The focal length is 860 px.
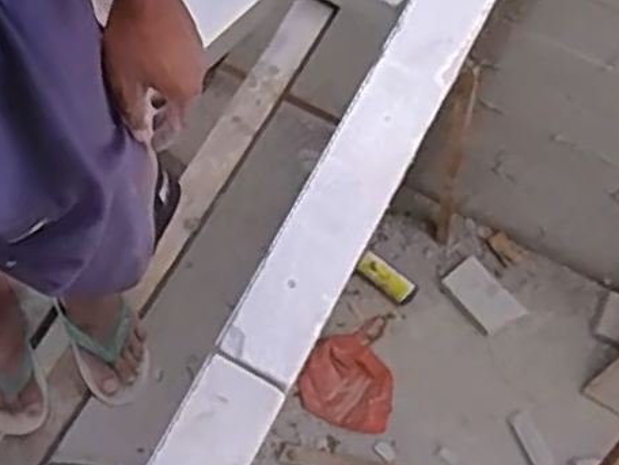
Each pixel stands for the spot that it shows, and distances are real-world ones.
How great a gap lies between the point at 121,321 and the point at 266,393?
55.1 cm

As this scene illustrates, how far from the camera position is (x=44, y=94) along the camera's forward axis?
569mm

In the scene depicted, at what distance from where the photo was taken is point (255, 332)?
0.77m

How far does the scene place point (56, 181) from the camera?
628mm

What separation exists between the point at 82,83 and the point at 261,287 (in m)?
0.27

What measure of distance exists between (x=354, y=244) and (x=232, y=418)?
0.19m

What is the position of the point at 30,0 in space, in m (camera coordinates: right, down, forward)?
(-0.180, -0.149, 0.535)

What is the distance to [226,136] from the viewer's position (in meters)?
1.49

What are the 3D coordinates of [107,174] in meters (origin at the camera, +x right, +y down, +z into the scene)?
(-0.156, -0.045, 0.650)

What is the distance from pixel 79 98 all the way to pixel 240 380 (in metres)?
0.29

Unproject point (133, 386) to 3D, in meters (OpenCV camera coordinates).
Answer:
(-0.268, 0.234, 1.283)

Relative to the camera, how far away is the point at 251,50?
4.885ft

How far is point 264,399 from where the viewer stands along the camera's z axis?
2.488 ft

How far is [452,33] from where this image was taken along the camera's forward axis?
0.89m

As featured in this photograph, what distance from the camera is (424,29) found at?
2.892 feet

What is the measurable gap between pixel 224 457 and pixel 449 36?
18.40 inches

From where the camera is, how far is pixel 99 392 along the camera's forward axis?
1270mm
